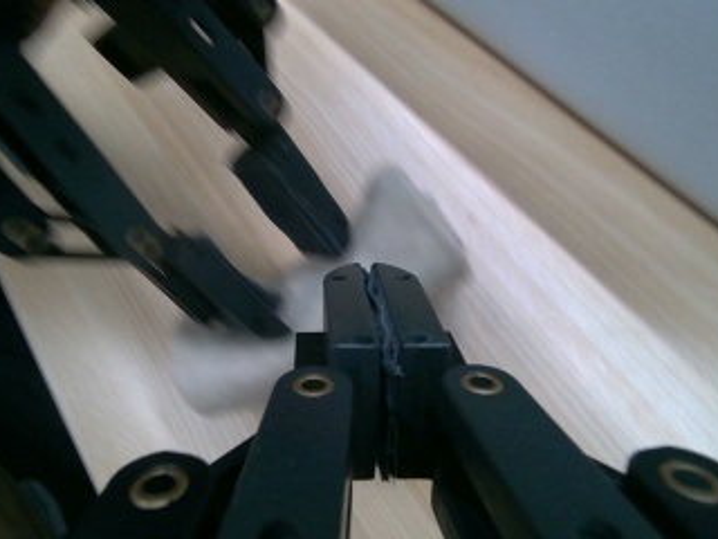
1. Give me the depth of pixel <247, 34>.
[1] 126 mm
[2] 260 mm
[3] 61 mm
[1]
2. Looking at this photo, is pixel <360, 362> or pixel <449, 88> farther from where the picture was taken?
[1] pixel <449, 88>
[2] pixel <360, 362>
[1]
3. camera to pixel <548, 28> distance pls
[1] 90 mm
[2] 180 mm
[2]
4. How much distance separates the camera from pixel <716, 443>?
[1] 151 mm
[2] 718 mm
[3] 329 mm
[1]
